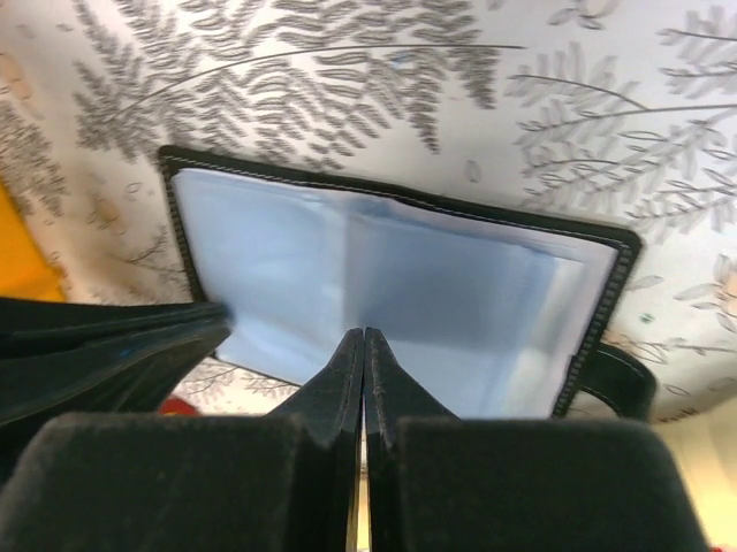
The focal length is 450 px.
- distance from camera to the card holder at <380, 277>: 15.5 centimetres
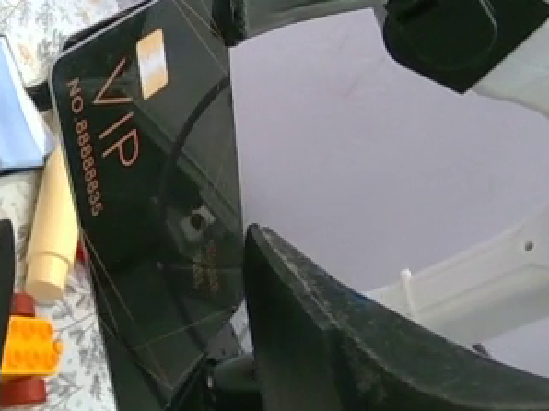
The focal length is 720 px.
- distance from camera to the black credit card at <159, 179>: 13.4 centimetres
